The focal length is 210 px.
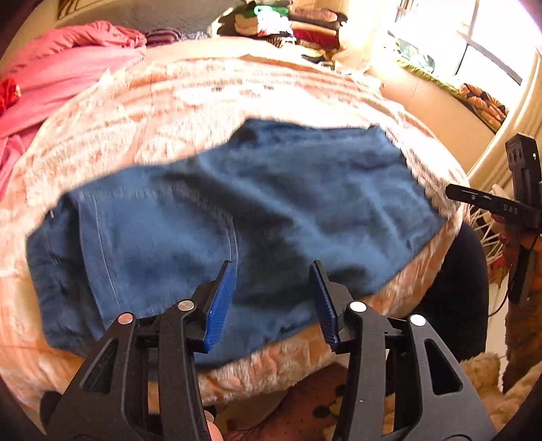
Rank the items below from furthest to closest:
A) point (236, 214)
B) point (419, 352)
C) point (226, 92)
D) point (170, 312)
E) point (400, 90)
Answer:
point (400, 90) → point (226, 92) → point (236, 214) → point (170, 312) → point (419, 352)

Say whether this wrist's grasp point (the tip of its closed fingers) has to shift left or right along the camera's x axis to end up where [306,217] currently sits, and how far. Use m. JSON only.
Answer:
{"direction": "right", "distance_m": 0.031}

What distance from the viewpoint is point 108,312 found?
0.302ft

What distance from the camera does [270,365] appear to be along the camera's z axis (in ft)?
0.455

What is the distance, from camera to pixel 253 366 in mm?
132

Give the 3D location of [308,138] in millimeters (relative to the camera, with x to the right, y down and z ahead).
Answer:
(47, -94, 238)

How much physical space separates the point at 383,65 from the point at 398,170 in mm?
1842

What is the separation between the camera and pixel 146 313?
0.336 ft

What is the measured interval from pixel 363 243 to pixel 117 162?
295 mm

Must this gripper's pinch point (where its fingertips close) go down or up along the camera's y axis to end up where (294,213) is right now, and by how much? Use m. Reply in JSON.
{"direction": "up", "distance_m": 0.037}

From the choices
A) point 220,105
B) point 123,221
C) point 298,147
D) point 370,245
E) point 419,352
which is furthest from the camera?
point 220,105

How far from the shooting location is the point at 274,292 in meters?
0.140

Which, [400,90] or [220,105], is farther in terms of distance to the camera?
[400,90]

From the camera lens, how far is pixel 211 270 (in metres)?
0.135

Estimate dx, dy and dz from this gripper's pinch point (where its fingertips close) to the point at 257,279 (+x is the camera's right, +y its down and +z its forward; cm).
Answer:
(-0.9, 1.0, 1.3)

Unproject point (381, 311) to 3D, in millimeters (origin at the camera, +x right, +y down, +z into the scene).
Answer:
(119, 101, 183)

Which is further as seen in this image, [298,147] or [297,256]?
[298,147]

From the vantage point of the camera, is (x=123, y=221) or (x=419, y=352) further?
(x=123, y=221)

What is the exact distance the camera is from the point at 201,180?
0.521ft

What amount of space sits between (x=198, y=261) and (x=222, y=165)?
0.089 m

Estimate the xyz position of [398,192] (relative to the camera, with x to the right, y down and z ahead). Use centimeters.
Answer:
(16.8, -3.1, 23.5)

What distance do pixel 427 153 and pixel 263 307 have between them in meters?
0.467

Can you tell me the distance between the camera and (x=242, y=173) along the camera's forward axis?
18.1cm

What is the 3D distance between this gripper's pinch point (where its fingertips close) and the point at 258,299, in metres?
0.024

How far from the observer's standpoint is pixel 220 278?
0.096 meters

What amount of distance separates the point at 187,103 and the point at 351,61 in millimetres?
1770

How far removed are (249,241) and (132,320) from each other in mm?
103
